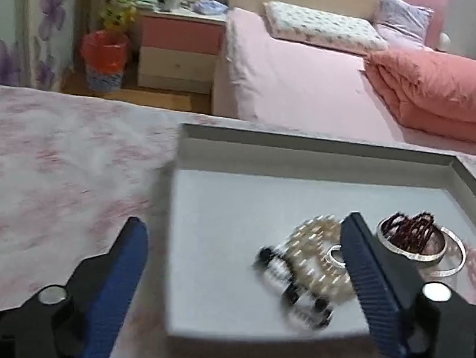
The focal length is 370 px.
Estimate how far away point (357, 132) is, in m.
1.153
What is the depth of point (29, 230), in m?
0.228
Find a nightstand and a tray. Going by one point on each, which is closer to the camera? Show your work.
Nightstand: pixel (181, 44), depth: about 193.5 cm
Tray: pixel (244, 188), depth: about 32.4 cm
Compare the depths: 32.4 < 193.5
Closer to the camera: tray
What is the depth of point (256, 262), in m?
0.253
